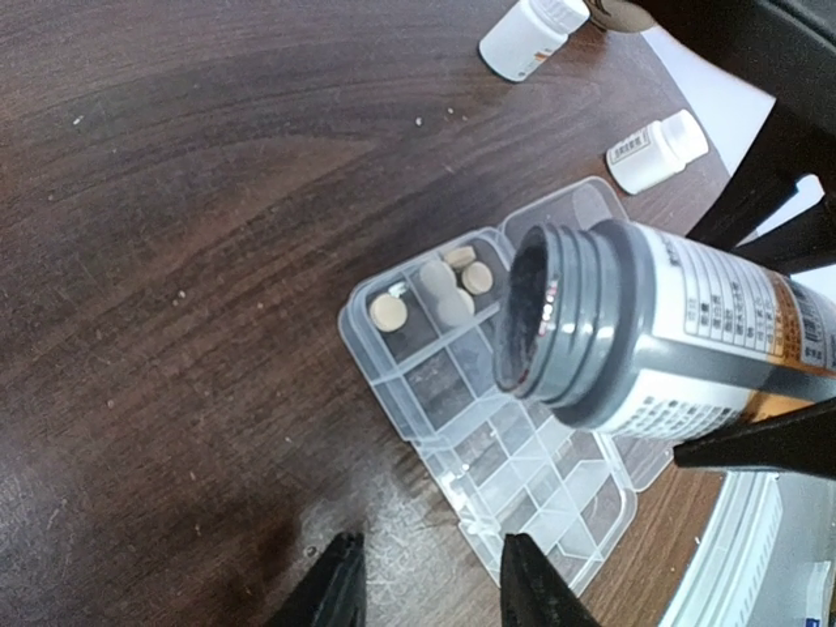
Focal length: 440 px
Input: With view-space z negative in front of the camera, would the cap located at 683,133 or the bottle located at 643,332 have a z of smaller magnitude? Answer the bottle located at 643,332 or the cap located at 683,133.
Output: The bottle
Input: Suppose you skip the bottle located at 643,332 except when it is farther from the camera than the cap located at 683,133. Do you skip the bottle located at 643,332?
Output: Yes
